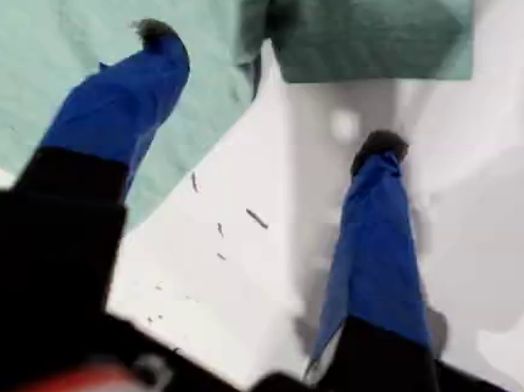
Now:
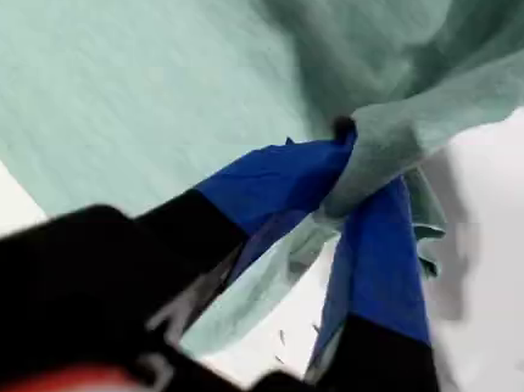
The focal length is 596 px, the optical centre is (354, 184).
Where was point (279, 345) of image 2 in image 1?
[196, 225]
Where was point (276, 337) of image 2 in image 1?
[191, 218]
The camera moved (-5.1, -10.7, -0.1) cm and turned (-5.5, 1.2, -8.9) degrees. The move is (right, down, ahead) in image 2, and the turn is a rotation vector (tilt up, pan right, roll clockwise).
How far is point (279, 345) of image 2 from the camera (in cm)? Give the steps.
Match in image 1: (196, 225)
Lens distortion: small
Corrected for the turn = (196, 225) rotated by (5.5, -1.2, 8.9) degrees = (183, 142)
Shift in y = 142 − 345 = -203 px
Pixels from centre = 142 − 184 = -42 px
Depth = (focal length × move down − pixels from centre × move ahead) / shift = (596 × (-10.7) − (-42) × (-0.1)) / (-203) = (-6377.2 − 4.2) / (-203) = -6381.4 / (-203) = 31.4 cm
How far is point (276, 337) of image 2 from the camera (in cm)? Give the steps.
Match in image 1: (191, 218)
Lens distortion: small
Corrected for the turn = (191, 218) rotated by (5.5, -1.2, 8.9) degrees = (178, 134)
Shift in y = 134 − 337 = -203 px
Pixels from centre = 134 − 184 = -50 px
Depth = (focal length × move down − pixels from centre × move ahead) / shift = (596 × (-10.7) − (-50) × (-0.1)) / (-203) = (-6377.2 − 5) / (-203) = -6382.2 / (-203) = 31.4 cm
